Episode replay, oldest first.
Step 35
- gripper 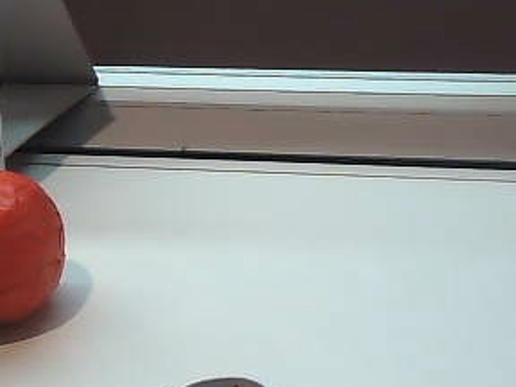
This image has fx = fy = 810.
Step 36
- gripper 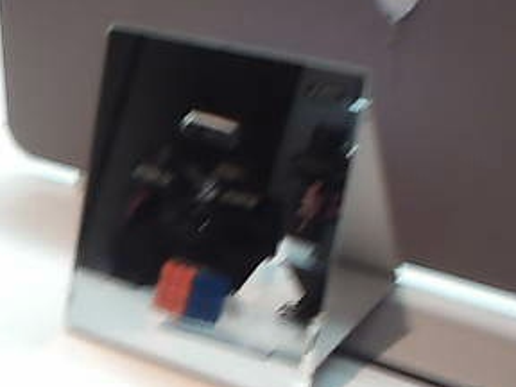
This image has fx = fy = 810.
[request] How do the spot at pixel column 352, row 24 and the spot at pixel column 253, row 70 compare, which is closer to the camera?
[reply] the spot at pixel column 253, row 70
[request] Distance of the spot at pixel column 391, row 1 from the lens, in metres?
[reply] 0.62 m
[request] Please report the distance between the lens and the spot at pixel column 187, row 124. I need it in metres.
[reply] 0.56 m
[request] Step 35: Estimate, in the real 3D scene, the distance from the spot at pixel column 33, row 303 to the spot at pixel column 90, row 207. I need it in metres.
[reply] 0.13 m
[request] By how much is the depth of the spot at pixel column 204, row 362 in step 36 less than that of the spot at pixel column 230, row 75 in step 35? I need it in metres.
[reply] 0.10 m
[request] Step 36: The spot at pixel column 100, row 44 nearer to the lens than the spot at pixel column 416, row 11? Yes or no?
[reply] no
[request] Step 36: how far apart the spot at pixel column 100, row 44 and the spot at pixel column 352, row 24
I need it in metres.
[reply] 0.25 m
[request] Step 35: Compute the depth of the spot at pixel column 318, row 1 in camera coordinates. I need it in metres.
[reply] 0.63 m
